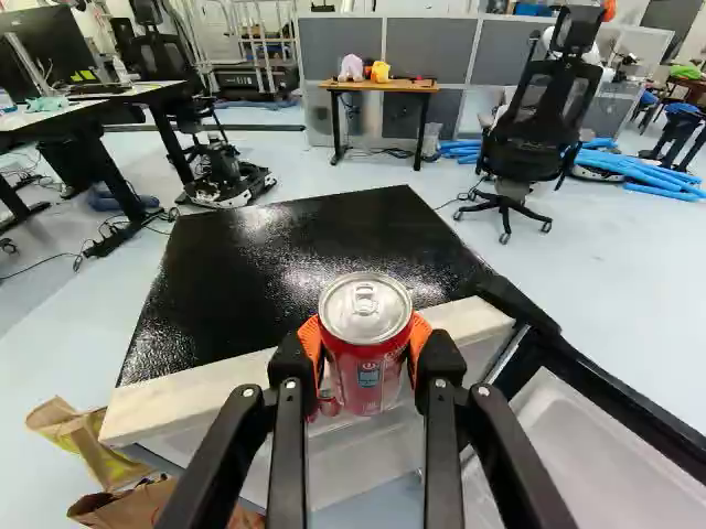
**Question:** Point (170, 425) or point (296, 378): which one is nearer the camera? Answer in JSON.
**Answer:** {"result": "point (296, 378)"}

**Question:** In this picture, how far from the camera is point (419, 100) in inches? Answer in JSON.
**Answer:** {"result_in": 104.0}

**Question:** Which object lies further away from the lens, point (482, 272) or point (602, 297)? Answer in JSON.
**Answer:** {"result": "point (602, 297)"}

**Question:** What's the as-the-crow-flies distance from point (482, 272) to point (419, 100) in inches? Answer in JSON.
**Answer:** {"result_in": 113.6}

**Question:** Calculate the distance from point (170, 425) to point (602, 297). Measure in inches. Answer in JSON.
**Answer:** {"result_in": 75.6}

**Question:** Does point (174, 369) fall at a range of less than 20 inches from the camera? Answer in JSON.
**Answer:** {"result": true}

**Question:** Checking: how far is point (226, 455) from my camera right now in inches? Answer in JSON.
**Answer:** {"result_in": 3.8}

